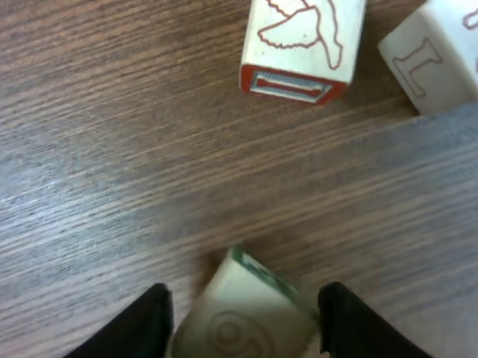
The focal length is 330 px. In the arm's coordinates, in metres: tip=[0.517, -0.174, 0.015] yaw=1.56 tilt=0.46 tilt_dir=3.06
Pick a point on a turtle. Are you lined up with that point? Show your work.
Turtle: pixel (469, 51)
Where the gripper would land: (247, 299)
Offset right in the image ≈ 0.057 m
Offset up in the image ≈ 0.069 m
Image right, in the arm's axes = (cos(yaw), sin(yaw)) = (cos(1.56), sin(1.56)) = (0.011, 1.000)
Image up, in the arm's axes = (-sin(yaw), cos(yaw)) = (-1.000, 0.011)
Move = offset right × image right + offset up × image up = 0.057 × (0.011, 1.000) + 0.069 × (-1.000, 0.011) = (-0.068, 0.058) m
Target = tip + move = (0.517, -0.174) + (-0.068, 0.058) = (0.449, -0.116) m
Length of the move = √((-0.068)² + 0.058²) = 0.089 m
Lined up (within 0.02 m)? 0.089 ≥ 0.02, so no
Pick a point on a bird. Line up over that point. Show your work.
Bird: pixel (300, 42)
Where the gripper would land: (247, 299)
Offset right in the image ≈ 0.012 m
Offset up in the image ≈ 0.069 m
Image right, in the arm's axes = (cos(yaw), sin(yaw)) = (cos(1.56), sin(1.56)) = (0.011, 1.000)
Image up, in the arm's axes = (-sin(yaw), cos(yaw)) = (-1.000, 0.011)
Move = offset right × image right + offset up × image up = 0.012 × (0.011, 1.000) + 0.069 × (-1.000, 0.011) = (-0.069, 0.013) m
Target = tip + move = (0.517, -0.174) + (-0.069, 0.013) = (0.448, -0.161) m
Length of the move = √((-0.069)² + 0.013²) = 0.070 m
Lined up before the move (within 0.02 m)? 0.070 ≥ 0.02, so no
